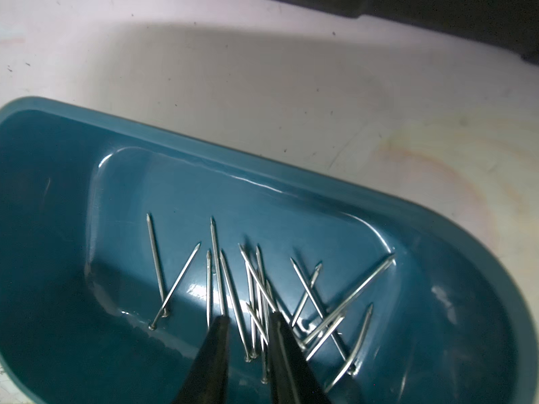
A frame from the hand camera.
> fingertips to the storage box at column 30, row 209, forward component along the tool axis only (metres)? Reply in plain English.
Measured along the approach axis, the fingertips are short of the storage box at column 30, row 209 by 0.062 metres.
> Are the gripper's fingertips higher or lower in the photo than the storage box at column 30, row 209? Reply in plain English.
The gripper's fingertips are lower in the photo.
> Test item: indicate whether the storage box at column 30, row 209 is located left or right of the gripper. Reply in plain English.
Relative to my fingers, the storage box at column 30, row 209 is on my left.
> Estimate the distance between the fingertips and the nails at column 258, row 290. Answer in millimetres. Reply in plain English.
The Euclidean distance from the gripper fingertips to the nails at column 258, row 290 is 56 millimetres.
